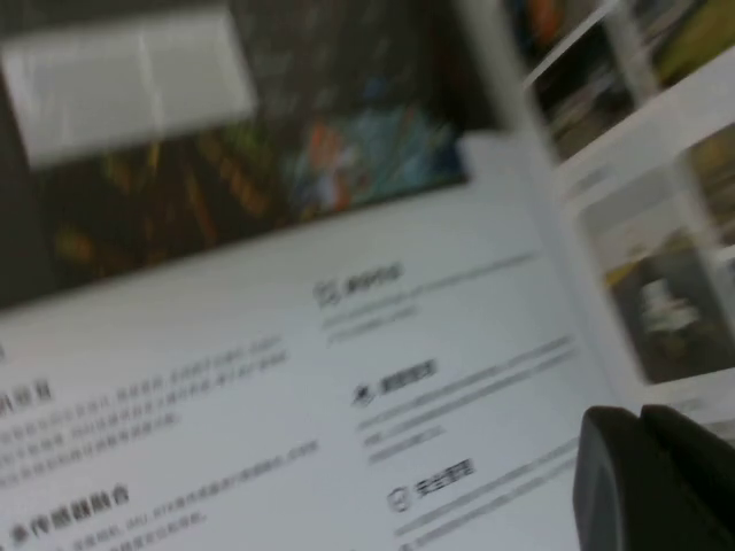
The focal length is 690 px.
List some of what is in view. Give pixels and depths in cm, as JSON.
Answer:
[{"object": "text lines", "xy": [231, 380], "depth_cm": 20.0}]

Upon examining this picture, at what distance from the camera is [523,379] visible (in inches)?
9.28

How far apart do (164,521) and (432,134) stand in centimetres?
15.6

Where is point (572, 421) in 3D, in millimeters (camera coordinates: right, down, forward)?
(71, 47, 239)

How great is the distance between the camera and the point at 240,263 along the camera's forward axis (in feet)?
0.690

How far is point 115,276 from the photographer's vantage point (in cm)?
19.8

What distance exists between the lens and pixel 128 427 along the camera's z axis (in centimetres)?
18.8

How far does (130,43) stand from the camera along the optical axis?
217mm

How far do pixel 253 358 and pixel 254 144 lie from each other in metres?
0.070

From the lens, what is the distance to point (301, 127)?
0.231 metres

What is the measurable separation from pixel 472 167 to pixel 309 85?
6.6 cm

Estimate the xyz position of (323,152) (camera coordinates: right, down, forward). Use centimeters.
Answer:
(-1.4, -4.4, 23.2)

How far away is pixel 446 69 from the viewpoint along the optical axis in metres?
0.264

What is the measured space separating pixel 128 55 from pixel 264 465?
132 millimetres

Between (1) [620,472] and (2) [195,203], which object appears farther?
(2) [195,203]

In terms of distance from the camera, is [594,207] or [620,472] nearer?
[620,472]

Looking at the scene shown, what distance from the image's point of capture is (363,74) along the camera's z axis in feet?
0.811

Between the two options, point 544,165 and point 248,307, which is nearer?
point 248,307
